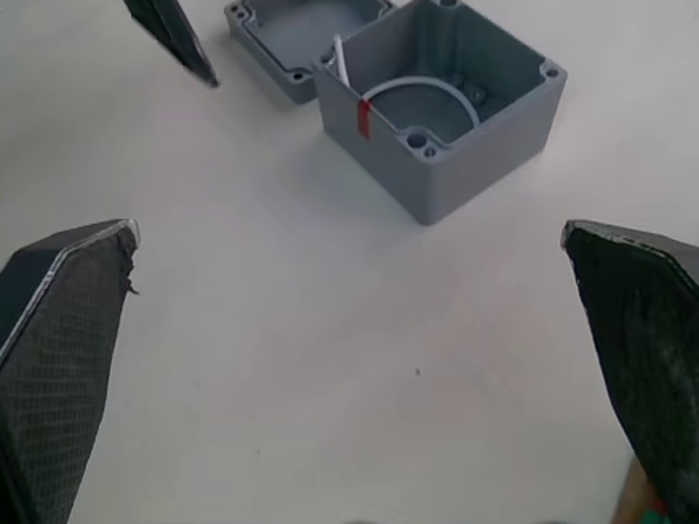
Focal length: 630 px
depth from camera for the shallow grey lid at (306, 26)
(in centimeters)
33.5 centimetres
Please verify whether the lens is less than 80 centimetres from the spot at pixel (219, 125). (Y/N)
Y
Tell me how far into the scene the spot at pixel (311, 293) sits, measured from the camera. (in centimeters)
25.5 centimetres
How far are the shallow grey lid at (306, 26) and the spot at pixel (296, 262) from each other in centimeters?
14.9 centimetres
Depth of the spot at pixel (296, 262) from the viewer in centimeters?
26.3 centimetres
